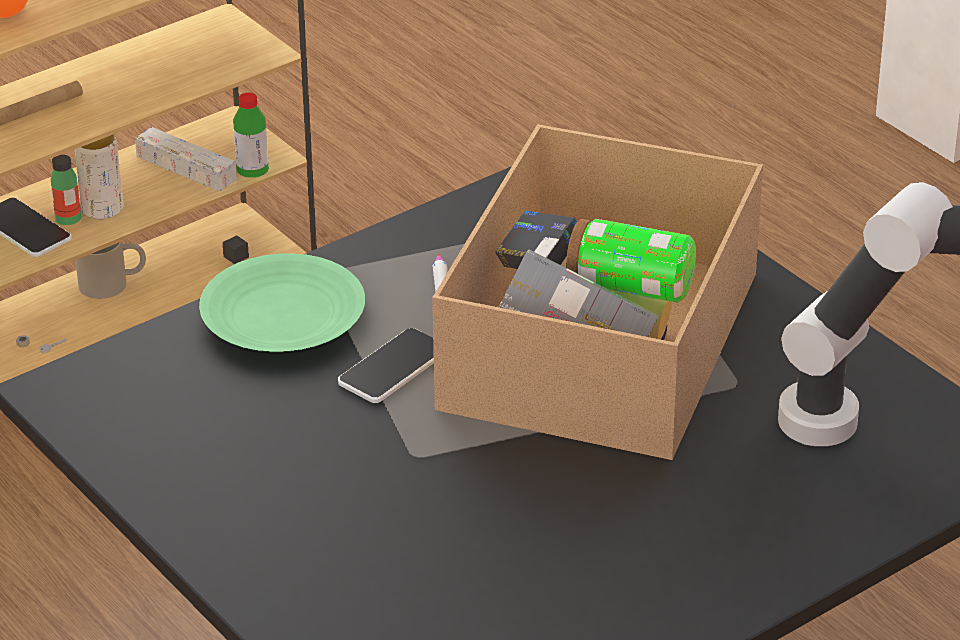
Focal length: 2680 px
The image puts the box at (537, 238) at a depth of 3.29m.
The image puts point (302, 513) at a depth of 3.12m.
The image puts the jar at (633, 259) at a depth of 3.21m.
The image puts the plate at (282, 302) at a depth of 3.44m.
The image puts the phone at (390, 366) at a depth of 3.33m.
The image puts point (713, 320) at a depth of 3.27m.
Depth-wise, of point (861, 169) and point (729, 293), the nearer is point (729, 293).
